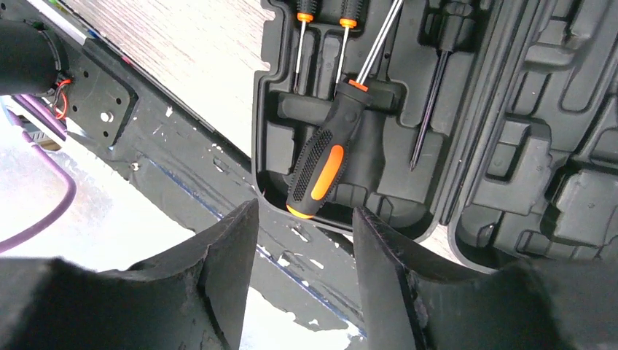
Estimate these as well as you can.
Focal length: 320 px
<question>If the picture were rotated 90 degrees clockwise, would the large orange-handled screwdriver at (x=321, y=163) appear above or below the long metal shaft at (x=439, y=73)?
1. above 2. below</question>
<answer>1.</answer>
<question>To get the large orange-handled screwdriver at (x=321, y=163) sliding toward the long metal shaft at (x=439, y=73), which side of it do I hit, right or left, camera view?
1. left 2. right</question>
<answer>1.</answer>
